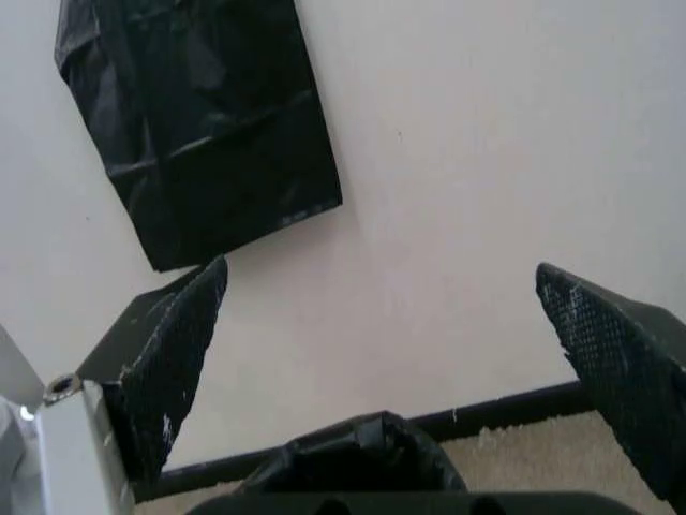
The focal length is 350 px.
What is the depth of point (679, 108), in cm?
42.9
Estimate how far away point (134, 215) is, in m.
0.49
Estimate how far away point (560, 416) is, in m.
0.62
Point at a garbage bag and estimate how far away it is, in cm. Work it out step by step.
Position in the image: (194, 91)
Edge pixels: (95, 141), (314, 82)
Apparent size = √((314 − 95)² + (141 − 82)²) = 227 px
Physical size ≈ 30.0 cm
Distance = focal length × physical size / apparent size = 350 × 30.0 / 227 = 46.3 cm
